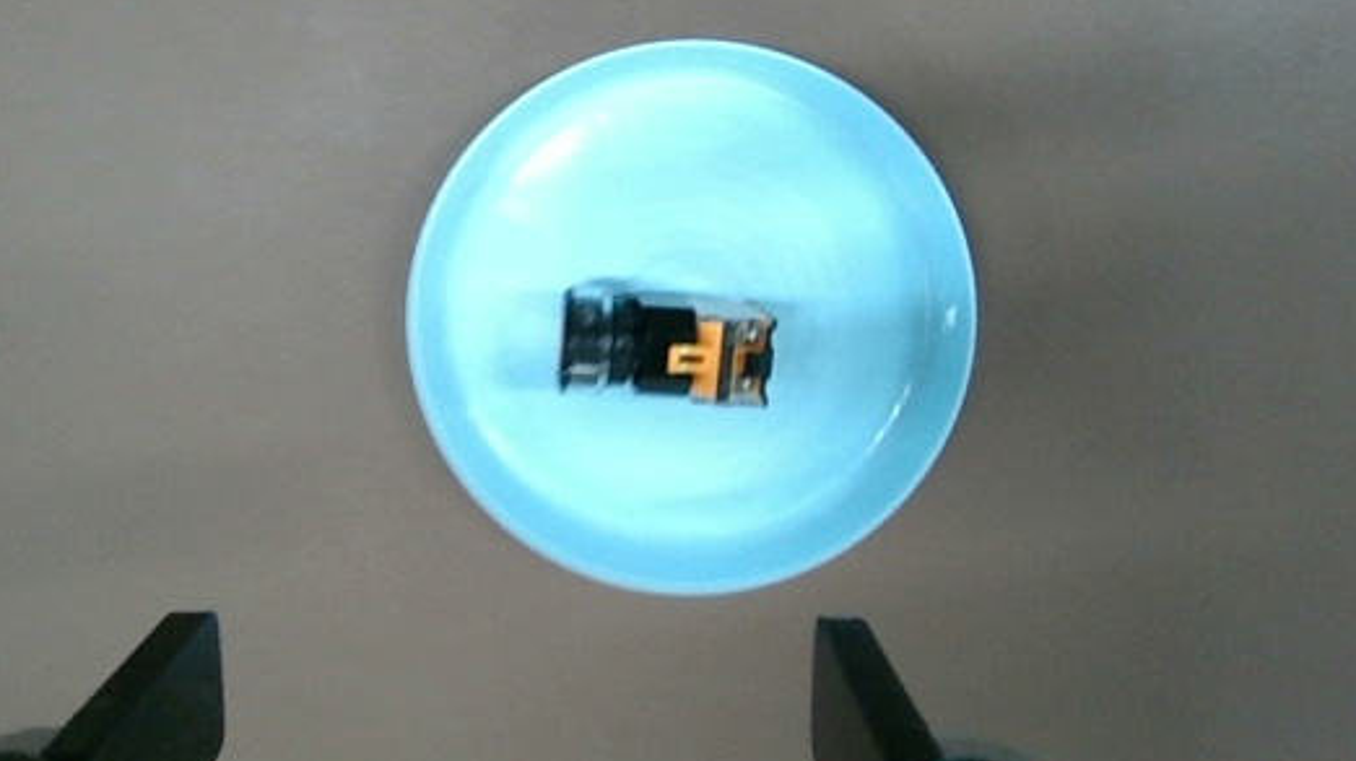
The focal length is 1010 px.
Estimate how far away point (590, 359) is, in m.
0.314
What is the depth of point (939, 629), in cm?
36.3
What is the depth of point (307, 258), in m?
0.356
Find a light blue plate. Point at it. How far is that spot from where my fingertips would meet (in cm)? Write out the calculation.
Where the fingertips would meet: at (516, 672), depth ≈ 16.4 cm
Light blue plate: at (713, 170), depth ≈ 33.3 cm
Ahead = object depth - fingertip depth = 33.3 - 16.4 = 16.9 cm
Right of the fingertips ≈ 5.4 cm
Down from the fingertips ≈ -10.2 cm
Distance = √(ahead² + right² + down²) = √(16.9² + 5.4² + (-10.2)²) = 20.5 cm
